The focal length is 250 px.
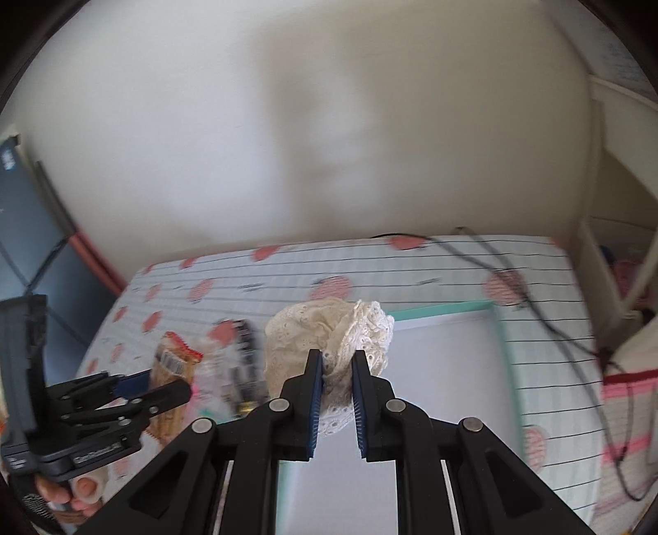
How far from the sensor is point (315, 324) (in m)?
0.12

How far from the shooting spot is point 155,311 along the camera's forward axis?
545 millimetres

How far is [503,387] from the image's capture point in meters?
0.21

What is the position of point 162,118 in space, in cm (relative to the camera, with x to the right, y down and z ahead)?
(-40.7, -40.8, 39.4)

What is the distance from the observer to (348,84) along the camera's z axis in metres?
0.30

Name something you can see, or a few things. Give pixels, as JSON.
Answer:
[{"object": "bunched cream lace cloth", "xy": [325, 333]}, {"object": "black cable", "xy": [538, 314]}]

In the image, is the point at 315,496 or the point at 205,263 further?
the point at 205,263

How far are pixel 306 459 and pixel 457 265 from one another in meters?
0.35

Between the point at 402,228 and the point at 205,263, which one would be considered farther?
the point at 205,263

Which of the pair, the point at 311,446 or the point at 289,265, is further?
the point at 289,265

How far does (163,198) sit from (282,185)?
1.430 ft

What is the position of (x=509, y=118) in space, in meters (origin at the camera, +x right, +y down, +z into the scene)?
(0.269, -0.262, 0.247)

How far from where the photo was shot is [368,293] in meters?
0.36

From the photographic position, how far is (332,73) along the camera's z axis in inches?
11.23

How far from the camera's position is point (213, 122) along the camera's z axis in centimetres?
39.2

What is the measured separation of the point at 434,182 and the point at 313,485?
47.0cm

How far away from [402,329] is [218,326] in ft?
1.03

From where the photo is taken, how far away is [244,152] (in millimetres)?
439
